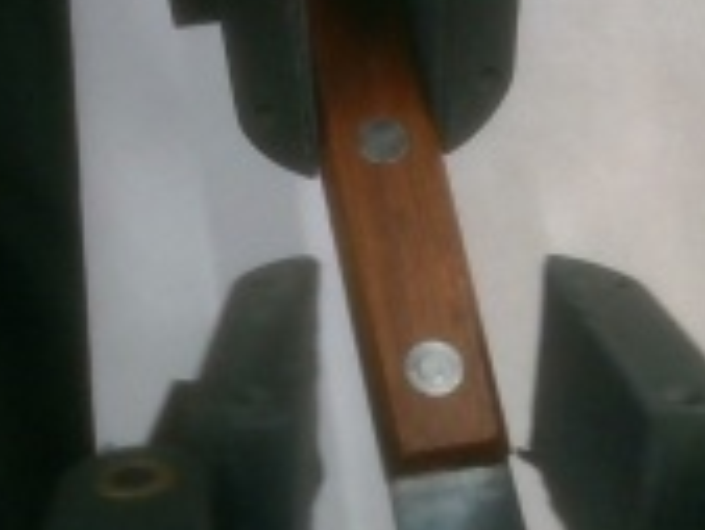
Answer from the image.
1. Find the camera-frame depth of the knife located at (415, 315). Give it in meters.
0.097m
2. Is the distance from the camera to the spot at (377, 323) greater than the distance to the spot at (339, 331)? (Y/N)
N
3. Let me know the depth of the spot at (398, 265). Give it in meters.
0.099m
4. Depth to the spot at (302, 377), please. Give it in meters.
0.081m
